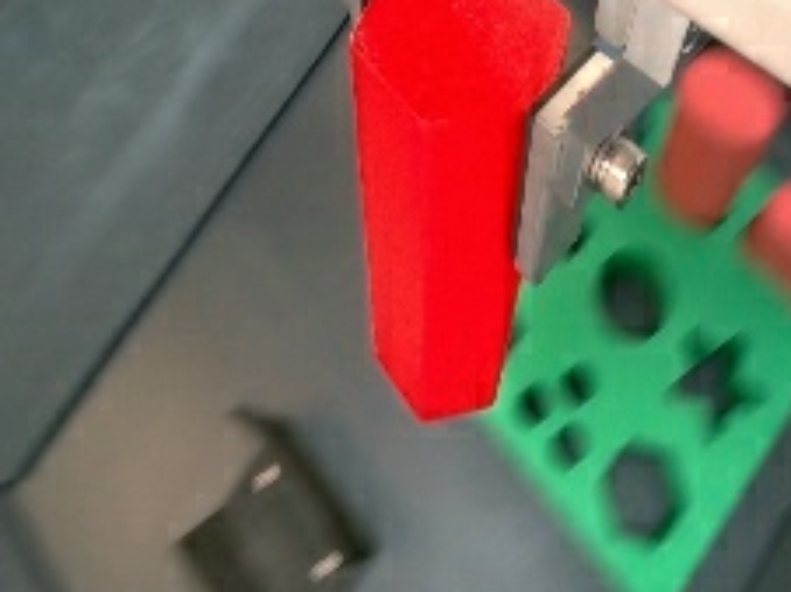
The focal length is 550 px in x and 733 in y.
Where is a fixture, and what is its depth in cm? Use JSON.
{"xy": [274, 541], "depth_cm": 44.3}
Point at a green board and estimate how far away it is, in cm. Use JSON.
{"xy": [666, 418], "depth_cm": 36.5}
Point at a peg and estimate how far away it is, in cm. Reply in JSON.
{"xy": [449, 190], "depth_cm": 13.1}
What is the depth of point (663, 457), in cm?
40.4
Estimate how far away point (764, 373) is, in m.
0.359
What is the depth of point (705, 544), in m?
0.344
